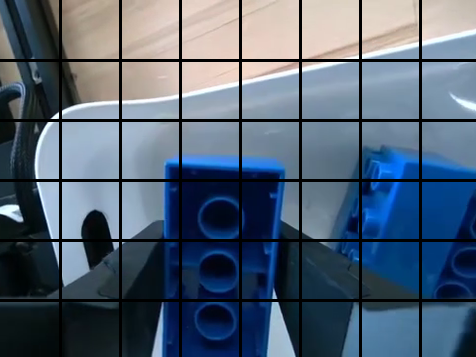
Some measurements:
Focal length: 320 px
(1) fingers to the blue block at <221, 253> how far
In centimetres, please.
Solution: Roughly 2.1 centimetres
